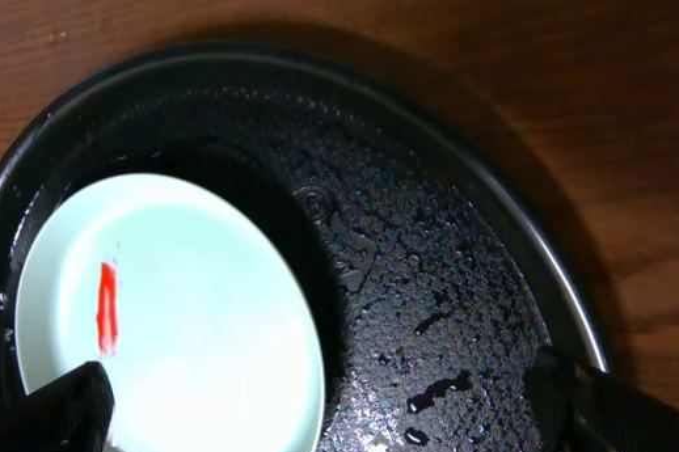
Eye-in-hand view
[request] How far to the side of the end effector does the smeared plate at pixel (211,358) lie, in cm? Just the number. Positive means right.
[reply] -5.0
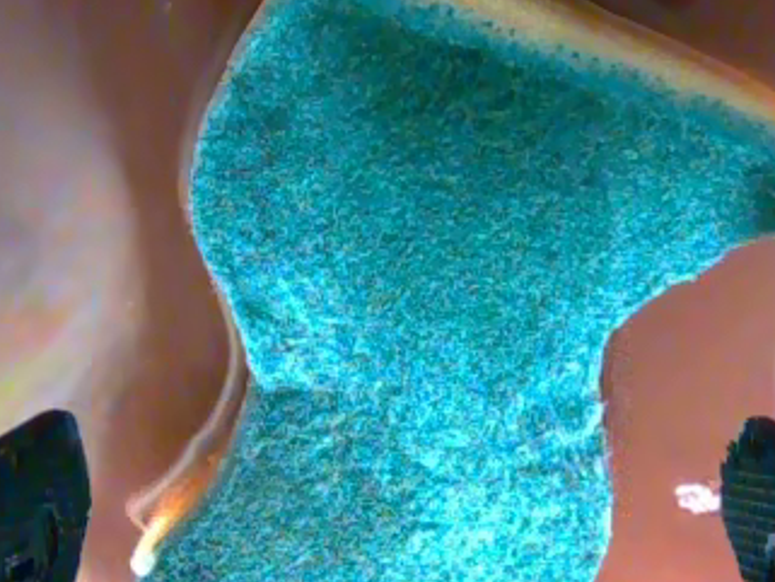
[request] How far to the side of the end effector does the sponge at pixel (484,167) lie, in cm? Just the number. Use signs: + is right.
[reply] +1.0
